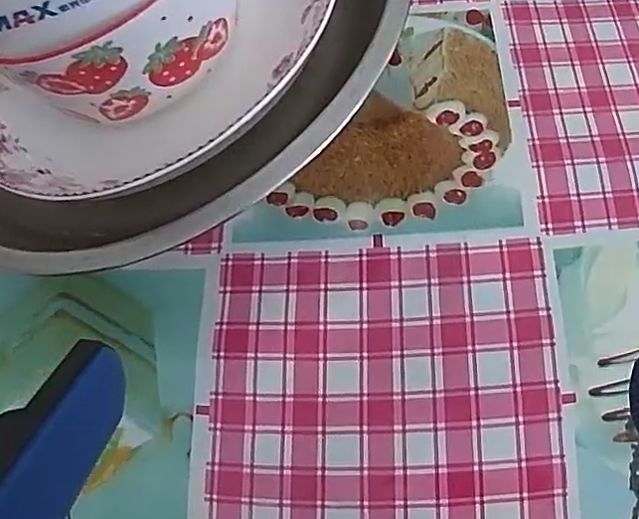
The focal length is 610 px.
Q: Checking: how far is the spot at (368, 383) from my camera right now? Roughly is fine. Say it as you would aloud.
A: Twenty-one centimetres.
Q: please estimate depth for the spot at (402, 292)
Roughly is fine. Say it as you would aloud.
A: Twenty-two centimetres.
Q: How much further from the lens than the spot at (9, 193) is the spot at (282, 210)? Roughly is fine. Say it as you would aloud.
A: Four centimetres.
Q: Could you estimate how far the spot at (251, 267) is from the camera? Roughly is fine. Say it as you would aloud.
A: Twenty-three centimetres.
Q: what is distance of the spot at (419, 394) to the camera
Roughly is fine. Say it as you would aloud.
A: Twenty centimetres.
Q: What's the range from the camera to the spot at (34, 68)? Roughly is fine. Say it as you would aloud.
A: Seventeen centimetres.
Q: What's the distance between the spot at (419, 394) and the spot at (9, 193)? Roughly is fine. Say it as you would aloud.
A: Sixteen centimetres.
